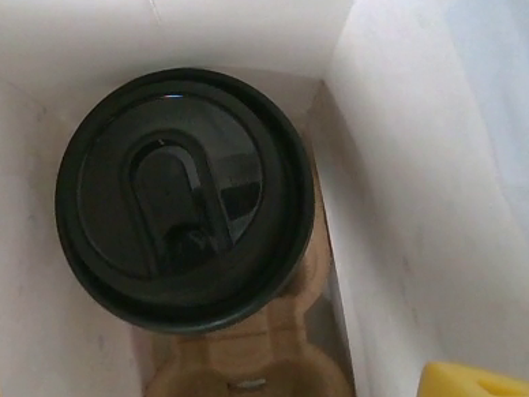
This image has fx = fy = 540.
Q1. Hooking the takeout coffee and towing it rightward across the picture would take it which way, away from the centre or toward the centre?
A1. toward the centre

Q2. Which side of the takeout coffee do I nudge, right or left, so it ends up farther from the middle of the image?
A2. right

